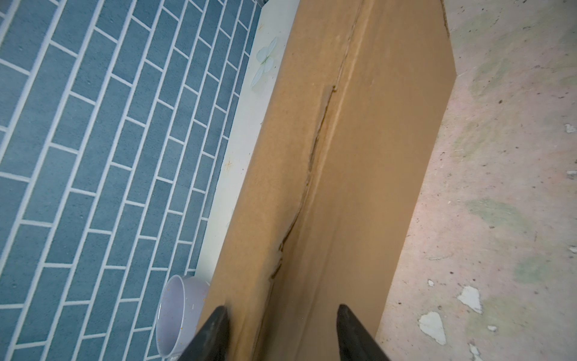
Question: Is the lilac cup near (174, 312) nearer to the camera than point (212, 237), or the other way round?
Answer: The lilac cup near (174, 312).

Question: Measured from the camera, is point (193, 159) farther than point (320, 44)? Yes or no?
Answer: yes

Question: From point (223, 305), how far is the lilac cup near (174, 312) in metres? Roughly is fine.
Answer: 0.37 meters

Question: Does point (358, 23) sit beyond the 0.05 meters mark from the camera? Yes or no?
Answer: yes

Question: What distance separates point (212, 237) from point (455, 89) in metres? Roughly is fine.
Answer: That's roughly 0.46 meters.

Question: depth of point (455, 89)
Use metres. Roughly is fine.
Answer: I'd say 0.20 meters.

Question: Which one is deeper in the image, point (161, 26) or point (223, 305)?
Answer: Point (161, 26) is the more distant one.

